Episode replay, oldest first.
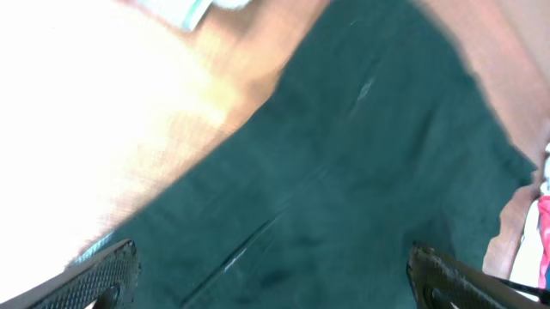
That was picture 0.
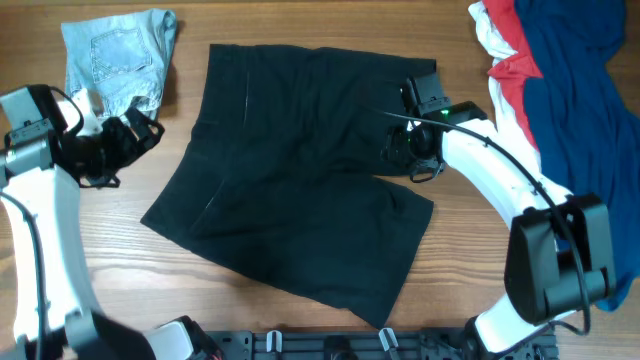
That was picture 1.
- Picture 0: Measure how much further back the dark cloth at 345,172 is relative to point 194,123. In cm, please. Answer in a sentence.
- The difference in camera distance, the dark cloth at 345,172 minus point 194,123, is 8.5cm.
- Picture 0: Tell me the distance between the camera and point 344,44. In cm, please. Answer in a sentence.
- Point 344,44 appears at a camera distance of 31.7cm.
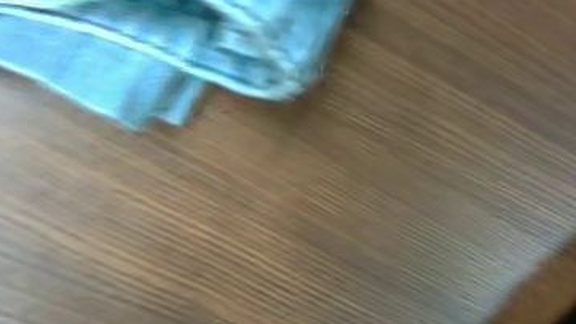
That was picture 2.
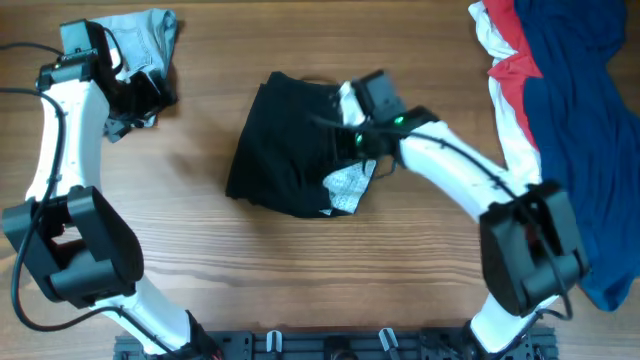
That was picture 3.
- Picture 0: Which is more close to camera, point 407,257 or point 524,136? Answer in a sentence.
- Weighing point 407,257 against point 524,136 for camera distance, the nearer is point 407,257.
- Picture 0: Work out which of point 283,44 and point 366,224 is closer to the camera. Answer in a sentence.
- Out of point 283,44 and point 366,224, closest to the camera is point 283,44.
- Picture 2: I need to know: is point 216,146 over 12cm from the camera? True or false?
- True.
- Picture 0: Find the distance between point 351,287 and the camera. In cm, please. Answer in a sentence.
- The scene depth at point 351,287 is 35.8cm.
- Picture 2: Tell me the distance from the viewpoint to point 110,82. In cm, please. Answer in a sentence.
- The range from the camera to point 110,82 is 15.7cm.
